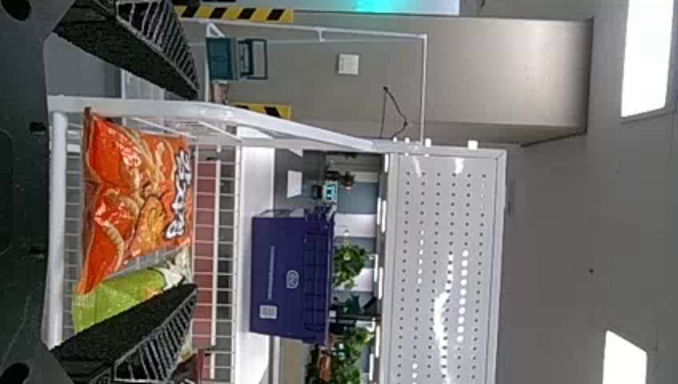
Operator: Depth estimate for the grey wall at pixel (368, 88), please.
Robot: 2.21 m or so.
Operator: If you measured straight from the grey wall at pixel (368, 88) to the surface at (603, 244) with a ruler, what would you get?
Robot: Around 1.65 m.
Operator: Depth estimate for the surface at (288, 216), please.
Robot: Depth: 1.40 m.
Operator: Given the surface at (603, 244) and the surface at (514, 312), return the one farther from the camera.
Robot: The surface at (514, 312), it's more distant.
